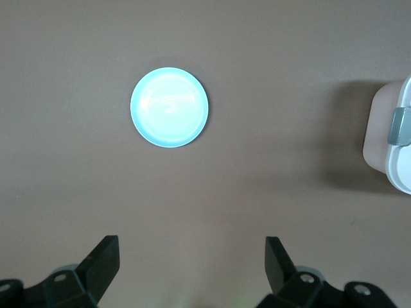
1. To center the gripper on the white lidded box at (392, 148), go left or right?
right
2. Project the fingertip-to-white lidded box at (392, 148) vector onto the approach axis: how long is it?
10.8 in
